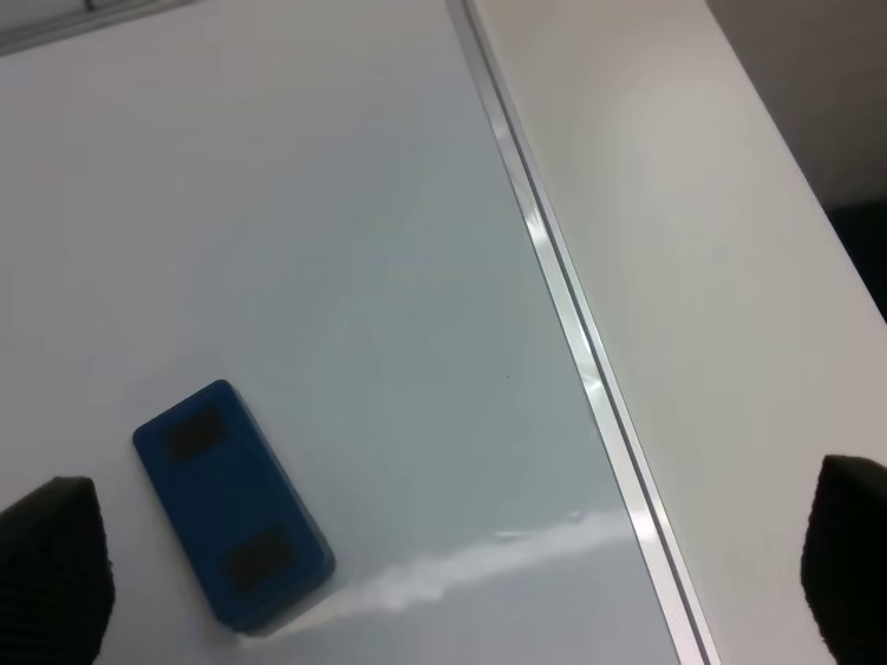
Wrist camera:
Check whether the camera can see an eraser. yes
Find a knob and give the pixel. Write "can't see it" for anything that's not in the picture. can't see it
